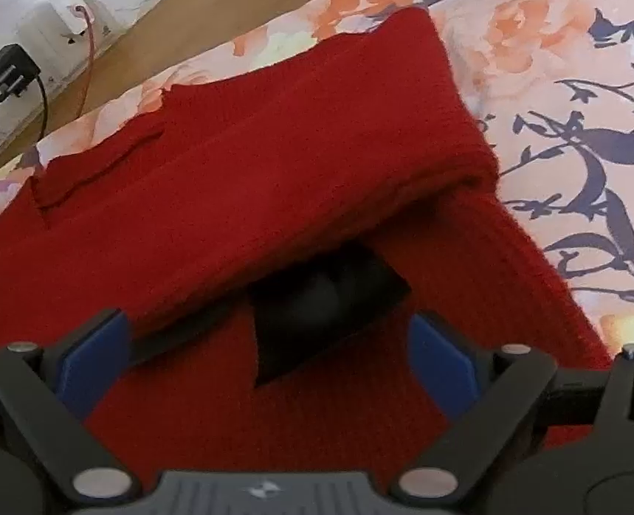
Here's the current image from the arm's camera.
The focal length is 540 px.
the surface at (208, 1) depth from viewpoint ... 552mm
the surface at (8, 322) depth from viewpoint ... 300mm
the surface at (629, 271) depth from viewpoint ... 182mm
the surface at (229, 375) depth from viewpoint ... 219mm
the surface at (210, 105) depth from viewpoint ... 348mm
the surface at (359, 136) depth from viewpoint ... 237mm
